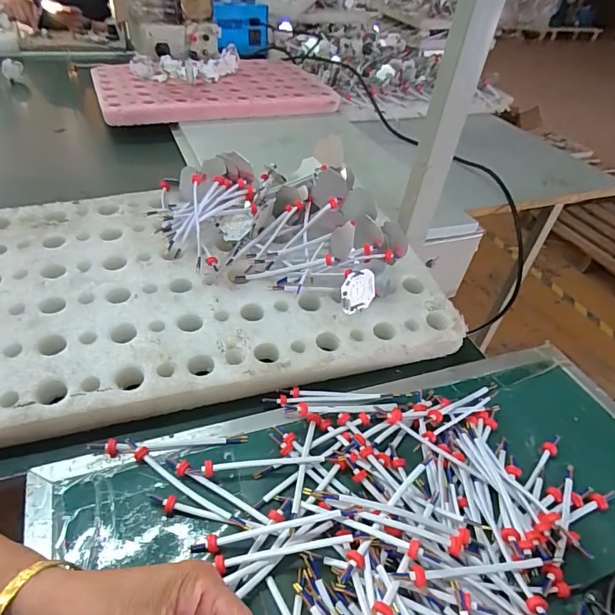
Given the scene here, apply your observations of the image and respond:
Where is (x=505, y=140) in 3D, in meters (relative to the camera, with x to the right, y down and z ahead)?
(0.534, -0.444, 1.268)

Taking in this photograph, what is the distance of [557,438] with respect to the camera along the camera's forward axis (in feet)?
1.415

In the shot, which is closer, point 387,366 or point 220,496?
point 220,496

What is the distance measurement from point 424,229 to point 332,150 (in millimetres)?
179

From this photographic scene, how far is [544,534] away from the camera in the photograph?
33.7 cm

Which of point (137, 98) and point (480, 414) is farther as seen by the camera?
point (137, 98)

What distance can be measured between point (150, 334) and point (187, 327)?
1.54 inches

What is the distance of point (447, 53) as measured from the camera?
568 mm

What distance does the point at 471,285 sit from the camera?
6.541ft

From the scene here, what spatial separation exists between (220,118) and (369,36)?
91.1cm

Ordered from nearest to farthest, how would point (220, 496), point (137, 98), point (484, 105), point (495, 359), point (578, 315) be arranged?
point (220, 496)
point (495, 359)
point (137, 98)
point (484, 105)
point (578, 315)

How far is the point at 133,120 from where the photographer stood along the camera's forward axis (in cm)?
93.9

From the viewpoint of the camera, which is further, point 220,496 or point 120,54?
point 120,54

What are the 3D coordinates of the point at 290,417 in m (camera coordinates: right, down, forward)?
(-0.018, 0.112, 0.420)

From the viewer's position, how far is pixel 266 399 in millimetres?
438

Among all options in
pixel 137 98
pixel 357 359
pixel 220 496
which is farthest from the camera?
pixel 137 98

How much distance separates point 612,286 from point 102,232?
226.9 centimetres

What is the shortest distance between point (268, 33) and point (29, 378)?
1.391 meters

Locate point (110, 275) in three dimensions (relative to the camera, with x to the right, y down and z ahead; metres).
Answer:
(-0.235, -0.036, 0.502)

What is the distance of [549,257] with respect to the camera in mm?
2283

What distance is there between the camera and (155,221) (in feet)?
1.886

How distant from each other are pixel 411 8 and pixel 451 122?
6.148 feet

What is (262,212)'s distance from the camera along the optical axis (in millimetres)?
547
